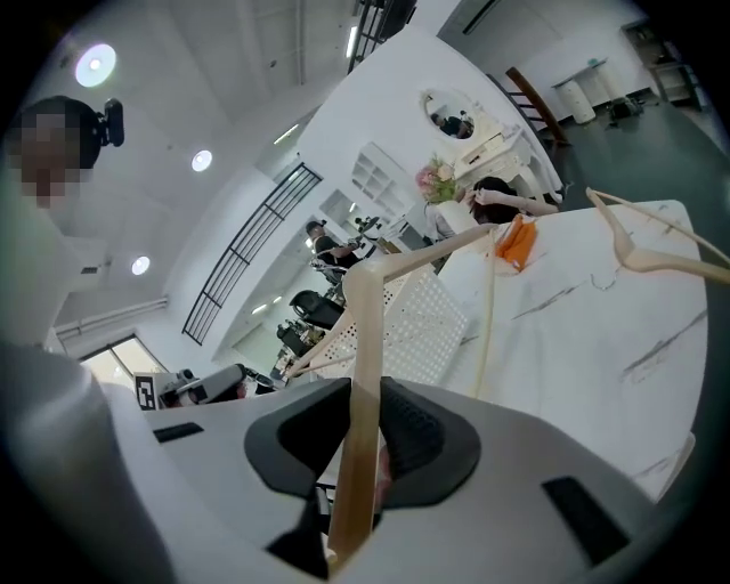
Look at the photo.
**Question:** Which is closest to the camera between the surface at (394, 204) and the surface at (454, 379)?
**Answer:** surface at (454, 379)

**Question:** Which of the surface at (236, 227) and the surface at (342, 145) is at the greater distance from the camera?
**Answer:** surface at (236, 227)

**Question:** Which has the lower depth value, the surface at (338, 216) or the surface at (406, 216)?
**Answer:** surface at (406, 216)

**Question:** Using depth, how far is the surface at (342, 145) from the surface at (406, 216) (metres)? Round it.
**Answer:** 1.8

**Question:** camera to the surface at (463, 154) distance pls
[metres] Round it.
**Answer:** 1.3

